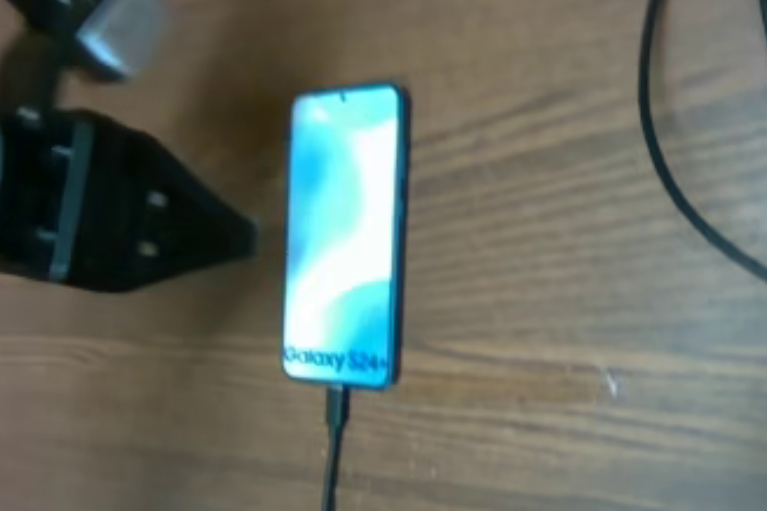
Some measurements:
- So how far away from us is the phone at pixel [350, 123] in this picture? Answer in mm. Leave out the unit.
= 404
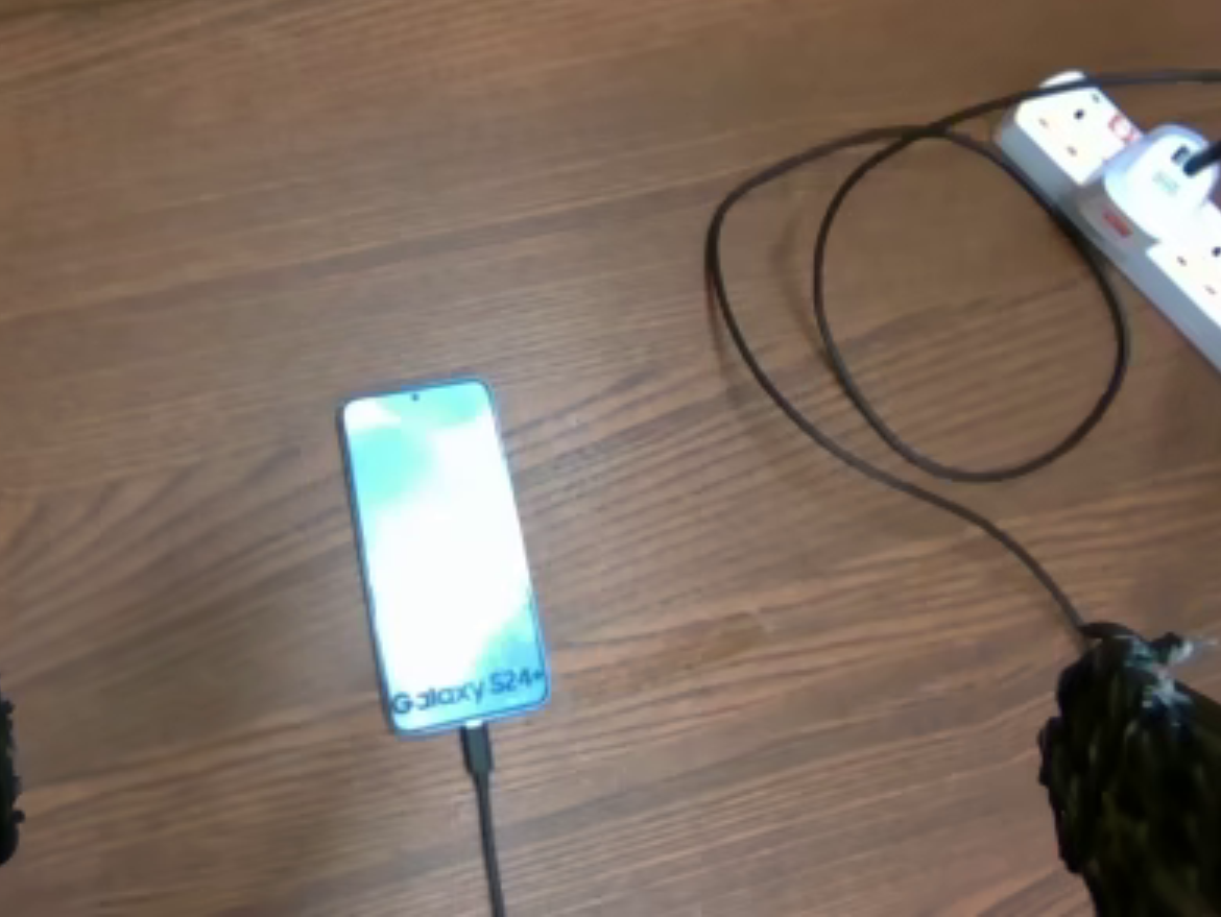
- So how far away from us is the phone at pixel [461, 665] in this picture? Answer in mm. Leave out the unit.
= 468
